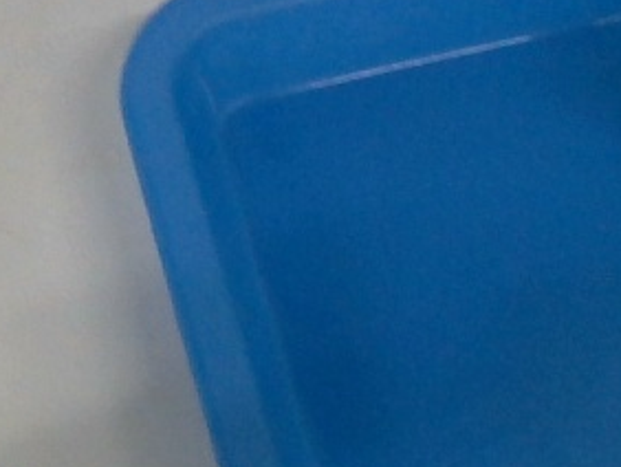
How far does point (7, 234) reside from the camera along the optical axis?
0.830 ft

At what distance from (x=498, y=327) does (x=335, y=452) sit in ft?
0.19

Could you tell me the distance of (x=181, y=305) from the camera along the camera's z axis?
21.8cm

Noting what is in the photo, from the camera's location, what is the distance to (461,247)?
0.853 ft

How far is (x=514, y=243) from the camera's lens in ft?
0.86

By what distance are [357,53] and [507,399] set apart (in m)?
0.11

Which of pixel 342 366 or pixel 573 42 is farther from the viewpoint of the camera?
pixel 573 42

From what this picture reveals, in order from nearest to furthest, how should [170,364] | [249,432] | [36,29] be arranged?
1. [249,432]
2. [170,364]
3. [36,29]

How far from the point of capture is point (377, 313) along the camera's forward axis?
0.25 m

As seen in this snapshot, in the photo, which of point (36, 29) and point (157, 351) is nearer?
point (157, 351)

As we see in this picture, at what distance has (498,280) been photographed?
257 mm

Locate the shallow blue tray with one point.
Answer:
(278, 399)

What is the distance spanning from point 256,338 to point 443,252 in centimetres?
6.1

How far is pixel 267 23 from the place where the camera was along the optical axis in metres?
0.25

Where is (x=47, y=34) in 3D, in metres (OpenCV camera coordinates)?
(-0.079, -0.059, 0.277)

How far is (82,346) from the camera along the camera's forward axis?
9.55 inches

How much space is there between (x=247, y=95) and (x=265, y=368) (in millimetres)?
83

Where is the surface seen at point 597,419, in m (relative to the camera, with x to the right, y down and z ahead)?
(0.081, 0.053, 0.245)
